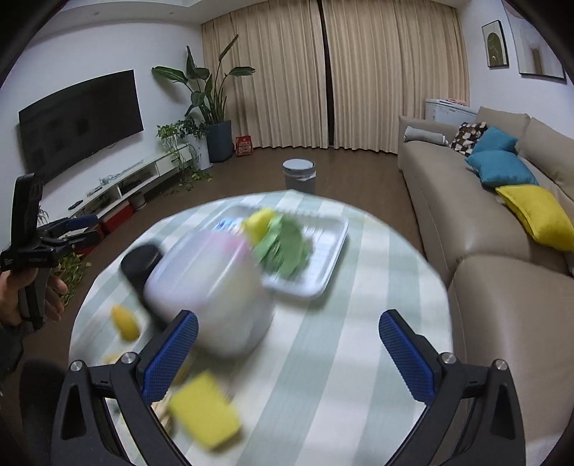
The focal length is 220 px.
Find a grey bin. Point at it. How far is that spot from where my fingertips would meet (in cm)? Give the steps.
Where the fingertips would meet: at (289, 309), depth ≈ 12.9 cm
Grey bin: at (300, 172), depth ≈ 121.4 cm
Ahead = object depth − fingertip depth = 121.4 − 12.9 = 108.5 cm
Right of the fingertips ≈ 7.2 cm
Down from the fingertips ≈ -47.7 cm
Total distance = √(ahead² + right² + down²) = √(108.5² + 7.2² + (-47.7)²) = 118.7 cm
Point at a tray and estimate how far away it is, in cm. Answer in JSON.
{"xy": [327, 232], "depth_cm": 40.6}
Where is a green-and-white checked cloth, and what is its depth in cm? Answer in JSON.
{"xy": [321, 394], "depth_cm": 19.1}
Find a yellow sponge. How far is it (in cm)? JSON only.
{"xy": [200, 407], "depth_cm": 15.1}
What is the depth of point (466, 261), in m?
0.475
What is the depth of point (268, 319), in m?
0.261
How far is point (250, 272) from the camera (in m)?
0.208
